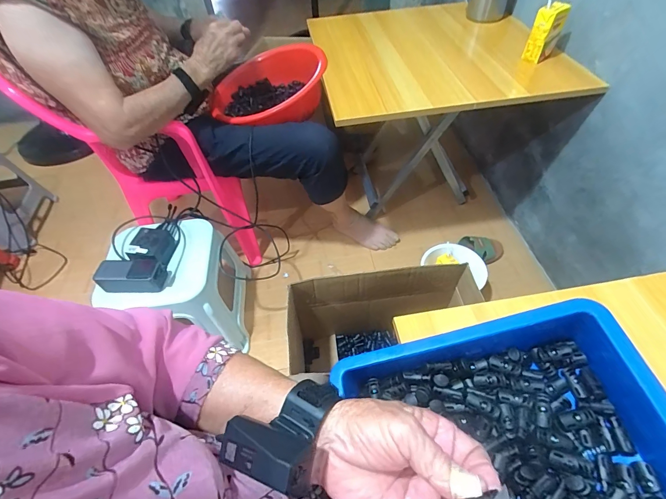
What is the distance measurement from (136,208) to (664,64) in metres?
1.230

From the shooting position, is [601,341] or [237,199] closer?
[601,341]

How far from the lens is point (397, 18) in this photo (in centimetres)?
106.3

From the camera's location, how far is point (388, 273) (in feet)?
2.293

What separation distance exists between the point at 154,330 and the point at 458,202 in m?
1.157

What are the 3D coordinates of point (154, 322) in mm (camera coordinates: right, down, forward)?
(-163, 67, 312)

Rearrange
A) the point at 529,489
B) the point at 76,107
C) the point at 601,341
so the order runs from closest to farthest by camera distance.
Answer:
1. the point at 529,489
2. the point at 601,341
3. the point at 76,107

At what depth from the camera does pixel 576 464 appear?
0.866ft

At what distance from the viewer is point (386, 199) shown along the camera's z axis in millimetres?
1132

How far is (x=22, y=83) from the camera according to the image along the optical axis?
0.687 metres

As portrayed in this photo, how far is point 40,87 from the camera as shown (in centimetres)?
67.2

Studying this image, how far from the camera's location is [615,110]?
0.739 metres

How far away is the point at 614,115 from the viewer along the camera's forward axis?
2.442 feet

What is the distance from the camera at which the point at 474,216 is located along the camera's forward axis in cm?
123.0

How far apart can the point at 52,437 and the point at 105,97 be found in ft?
2.204

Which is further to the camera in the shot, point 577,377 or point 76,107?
point 76,107

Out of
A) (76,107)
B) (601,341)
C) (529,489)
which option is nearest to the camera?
(529,489)

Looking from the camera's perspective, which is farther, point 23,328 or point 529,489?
point 529,489

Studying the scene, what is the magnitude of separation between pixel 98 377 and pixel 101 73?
2.119 feet

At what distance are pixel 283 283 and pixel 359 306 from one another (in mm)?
350

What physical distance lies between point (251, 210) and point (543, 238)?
97.9 centimetres

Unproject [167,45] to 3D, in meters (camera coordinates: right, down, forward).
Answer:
(-0.408, -0.503, 0.837)

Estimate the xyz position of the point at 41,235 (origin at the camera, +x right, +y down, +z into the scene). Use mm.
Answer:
(-1126, -55, 1316)
